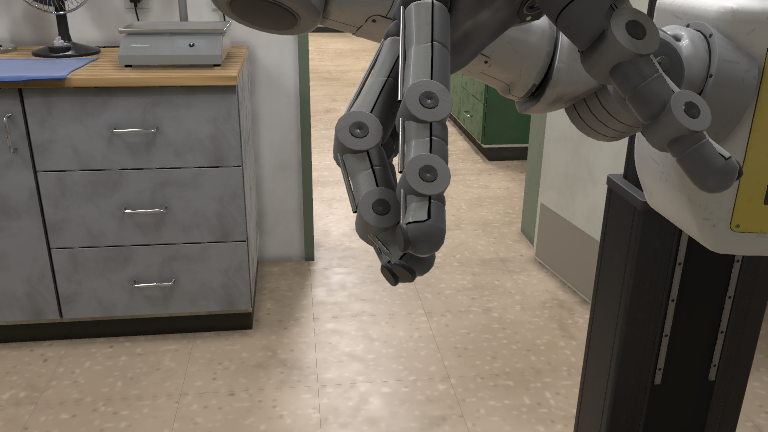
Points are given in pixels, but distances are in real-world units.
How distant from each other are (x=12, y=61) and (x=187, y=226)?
0.73 m

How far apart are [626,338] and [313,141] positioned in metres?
3.73

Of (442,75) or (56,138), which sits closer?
(442,75)

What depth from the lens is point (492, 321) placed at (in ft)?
7.98

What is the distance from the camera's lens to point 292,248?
2858mm

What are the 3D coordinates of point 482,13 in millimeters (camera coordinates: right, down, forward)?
(39, -80, 272)

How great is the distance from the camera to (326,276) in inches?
108.01

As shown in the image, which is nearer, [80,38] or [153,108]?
[153,108]

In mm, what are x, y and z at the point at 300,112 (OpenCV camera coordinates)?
(-319, -396, 2639)

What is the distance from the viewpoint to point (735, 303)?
1038 mm

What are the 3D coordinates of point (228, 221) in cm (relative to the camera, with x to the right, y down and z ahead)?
(-48.4, 1.7, 214.6)

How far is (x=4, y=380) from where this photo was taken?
2.07 metres

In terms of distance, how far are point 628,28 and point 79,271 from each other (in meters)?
2.16

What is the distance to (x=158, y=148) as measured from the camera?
80.12 inches

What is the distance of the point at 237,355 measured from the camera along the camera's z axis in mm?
2212

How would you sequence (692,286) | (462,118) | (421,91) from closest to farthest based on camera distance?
(421,91), (692,286), (462,118)

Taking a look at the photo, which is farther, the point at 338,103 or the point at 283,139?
the point at 338,103

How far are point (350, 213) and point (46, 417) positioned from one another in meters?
1.76

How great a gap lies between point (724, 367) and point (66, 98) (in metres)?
1.77

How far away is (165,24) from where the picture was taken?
2201 millimetres

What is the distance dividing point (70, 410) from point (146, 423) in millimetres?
237

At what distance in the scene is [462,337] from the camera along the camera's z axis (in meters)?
2.33

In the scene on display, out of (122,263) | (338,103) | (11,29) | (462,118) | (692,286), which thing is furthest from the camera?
(338,103)
